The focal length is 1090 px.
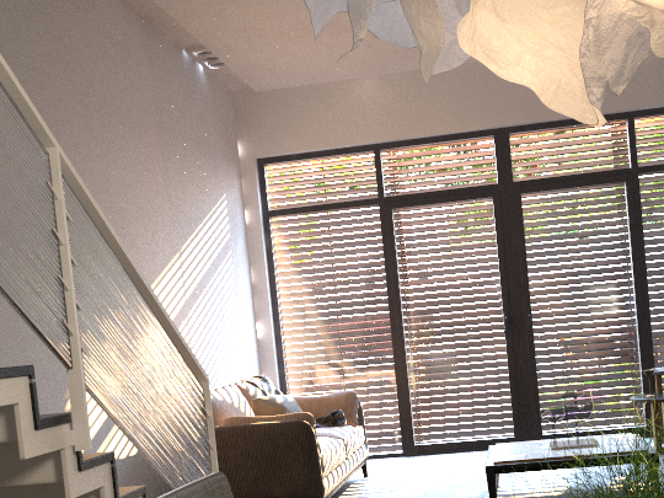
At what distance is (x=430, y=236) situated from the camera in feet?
33.4

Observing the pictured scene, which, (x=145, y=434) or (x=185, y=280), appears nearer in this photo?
(x=145, y=434)

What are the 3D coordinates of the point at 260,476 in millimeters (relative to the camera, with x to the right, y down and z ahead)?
(-452, 1420, 6712)

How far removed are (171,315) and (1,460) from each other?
413 cm

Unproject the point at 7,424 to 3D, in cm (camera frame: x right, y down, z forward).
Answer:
(-99, 53, 329)

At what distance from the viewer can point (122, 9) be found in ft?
24.7

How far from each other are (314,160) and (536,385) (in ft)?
9.67

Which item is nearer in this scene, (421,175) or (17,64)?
(17,64)

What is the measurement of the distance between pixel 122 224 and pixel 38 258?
3.61m

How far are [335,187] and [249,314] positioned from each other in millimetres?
1453

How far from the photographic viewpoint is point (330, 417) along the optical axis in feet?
27.5

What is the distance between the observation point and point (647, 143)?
9.92m

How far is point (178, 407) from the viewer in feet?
15.0

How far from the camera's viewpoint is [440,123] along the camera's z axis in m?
10.1

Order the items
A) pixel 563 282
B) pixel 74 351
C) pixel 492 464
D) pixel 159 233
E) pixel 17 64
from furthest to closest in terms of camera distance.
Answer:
pixel 563 282, pixel 159 233, pixel 492 464, pixel 17 64, pixel 74 351

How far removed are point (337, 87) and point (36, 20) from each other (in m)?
4.49

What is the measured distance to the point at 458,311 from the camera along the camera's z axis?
398 inches

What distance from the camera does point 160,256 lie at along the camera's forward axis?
765 cm

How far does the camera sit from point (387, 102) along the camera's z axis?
400 inches

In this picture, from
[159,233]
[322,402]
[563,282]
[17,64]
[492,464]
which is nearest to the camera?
[17,64]

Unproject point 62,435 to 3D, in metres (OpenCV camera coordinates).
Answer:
(-0.88, 0.60, 3.49)

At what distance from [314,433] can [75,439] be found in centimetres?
332

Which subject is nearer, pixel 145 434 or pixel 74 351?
pixel 74 351
